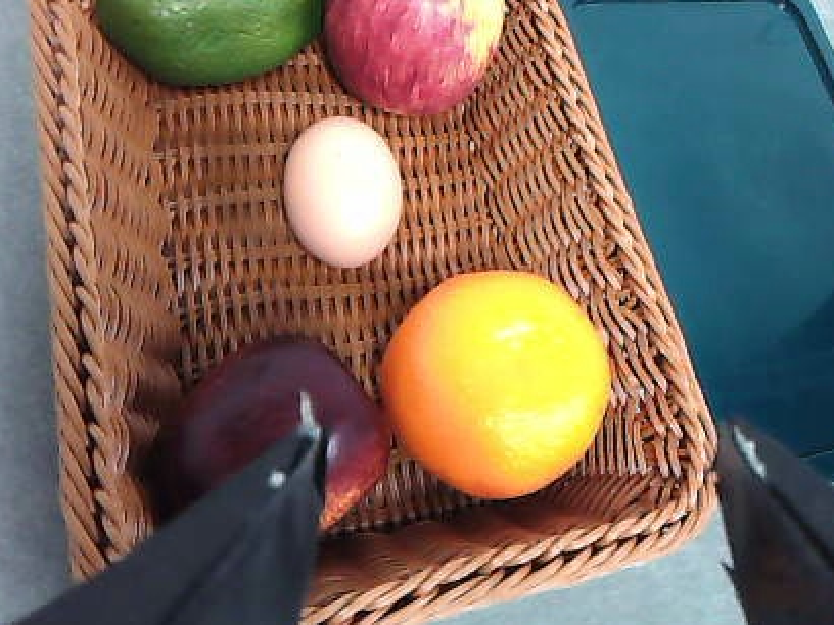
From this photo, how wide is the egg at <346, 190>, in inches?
The egg at <346, 190>: about 1.7 inches.
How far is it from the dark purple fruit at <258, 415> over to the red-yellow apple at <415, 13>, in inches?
Close to 6.3 inches.
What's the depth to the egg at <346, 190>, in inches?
13.2 inches or so.
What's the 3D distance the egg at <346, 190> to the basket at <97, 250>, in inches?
approx 3.4 inches
